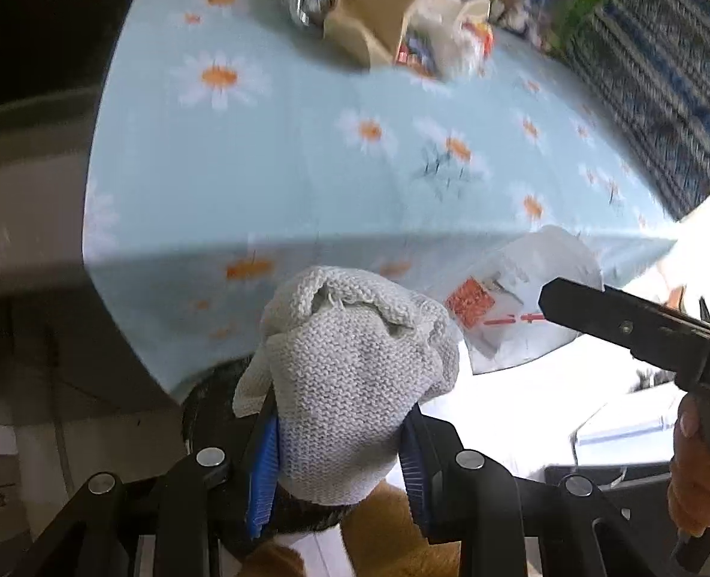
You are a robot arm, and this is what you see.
What's the camera depth reading for pixel x=344, y=56?
about 0.256 metres
What's the camera depth reading for pixel x=195, y=192?
about 0.159 metres
What's the camera depth reading for pixel x=180, y=329?
about 0.244 metres
